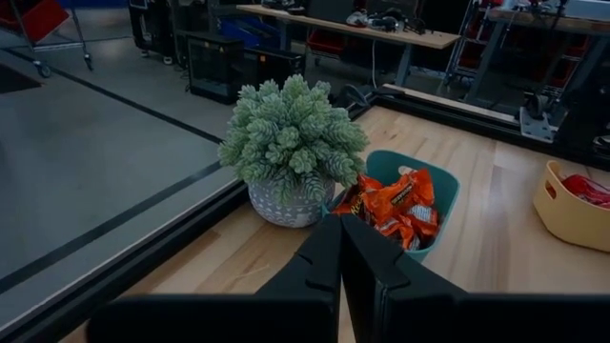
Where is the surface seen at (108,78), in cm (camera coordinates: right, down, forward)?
(-198.8, -95.6, 305.6)

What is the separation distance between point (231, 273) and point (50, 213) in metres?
1.65

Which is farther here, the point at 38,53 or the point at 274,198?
the point at 38,53

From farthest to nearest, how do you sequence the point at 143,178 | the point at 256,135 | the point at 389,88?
the point at 143,178
the point at 389,88
the point at 256,135

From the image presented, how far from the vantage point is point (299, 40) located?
3.59 metres

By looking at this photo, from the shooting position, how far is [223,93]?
2803 millimetres

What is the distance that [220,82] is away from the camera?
9.125 feet

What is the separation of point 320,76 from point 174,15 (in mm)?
1691

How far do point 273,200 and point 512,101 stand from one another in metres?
3.27

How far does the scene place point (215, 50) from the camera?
263.1 centimetres

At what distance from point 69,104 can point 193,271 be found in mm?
2926

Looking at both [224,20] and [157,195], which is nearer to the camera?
[157,195]

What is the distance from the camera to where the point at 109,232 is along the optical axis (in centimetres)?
139.0

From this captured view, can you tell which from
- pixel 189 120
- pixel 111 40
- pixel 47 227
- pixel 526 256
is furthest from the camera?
pixel 111 40

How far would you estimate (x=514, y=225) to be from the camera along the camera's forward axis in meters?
0.37

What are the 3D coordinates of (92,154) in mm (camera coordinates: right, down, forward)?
(-1333, -121, 1905)

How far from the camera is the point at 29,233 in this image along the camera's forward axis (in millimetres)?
1339

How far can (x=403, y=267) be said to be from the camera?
6.6cm

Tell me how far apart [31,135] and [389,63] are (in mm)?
2705

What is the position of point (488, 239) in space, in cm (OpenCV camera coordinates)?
(20.6, 7.4, 34.8)

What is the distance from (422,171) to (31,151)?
2.40 m

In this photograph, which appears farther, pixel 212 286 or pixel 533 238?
pixel 533 238

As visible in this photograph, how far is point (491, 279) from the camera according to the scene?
11.75 inches
